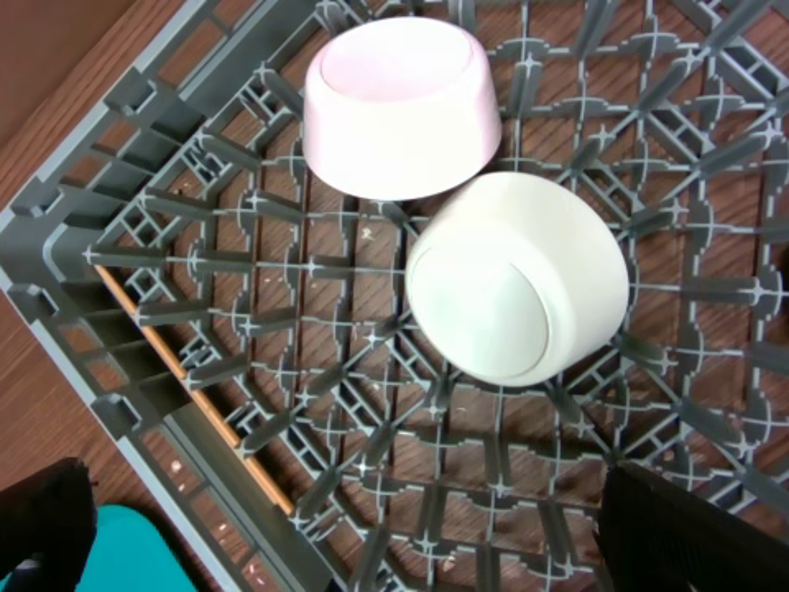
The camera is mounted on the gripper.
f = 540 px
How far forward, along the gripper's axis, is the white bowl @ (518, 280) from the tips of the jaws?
Approx. 15.8 centimeters.
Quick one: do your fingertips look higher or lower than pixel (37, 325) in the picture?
In the picture, the fingertips appear lower than pixel (37, 325).
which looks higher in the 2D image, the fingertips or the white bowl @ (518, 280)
In the 2D image, the white bowl @ (518, 280) appears higher than the fingertips.
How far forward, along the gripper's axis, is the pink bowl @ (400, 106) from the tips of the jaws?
Approx. 20.5 centimeters.
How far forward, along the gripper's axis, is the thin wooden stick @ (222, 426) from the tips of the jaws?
Approx. 24.4 centimeters.
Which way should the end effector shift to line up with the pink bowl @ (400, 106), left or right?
Looks like right.
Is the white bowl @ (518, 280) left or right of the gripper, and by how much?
Approximately 8.0 centimeters right.
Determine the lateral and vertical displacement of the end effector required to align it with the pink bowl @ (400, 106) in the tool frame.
Move 2.6 centimeters right and 4.6 centimeters up.
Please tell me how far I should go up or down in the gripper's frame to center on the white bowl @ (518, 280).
You'd move 2.7 centimeters down.
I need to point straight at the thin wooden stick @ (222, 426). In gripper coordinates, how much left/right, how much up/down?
Shift 9.2 centimeters left and 18.1 centimeters down.
